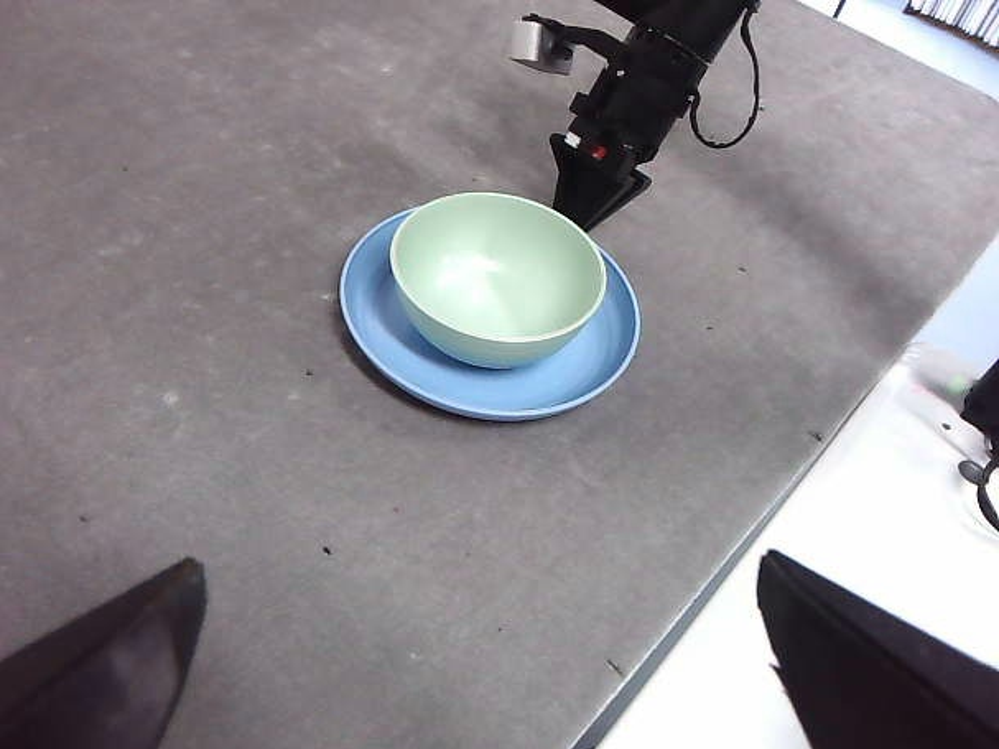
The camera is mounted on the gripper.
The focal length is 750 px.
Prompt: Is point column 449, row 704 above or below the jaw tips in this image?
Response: below

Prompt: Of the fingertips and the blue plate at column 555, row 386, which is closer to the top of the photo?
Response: the blue plate at column 555, row 386

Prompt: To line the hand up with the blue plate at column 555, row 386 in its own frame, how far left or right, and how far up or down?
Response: right 1.7 inches, then down 3.6 inches

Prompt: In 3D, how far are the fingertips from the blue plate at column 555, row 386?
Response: 14.2 inches

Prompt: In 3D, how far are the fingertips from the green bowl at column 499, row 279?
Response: 16.4 inches

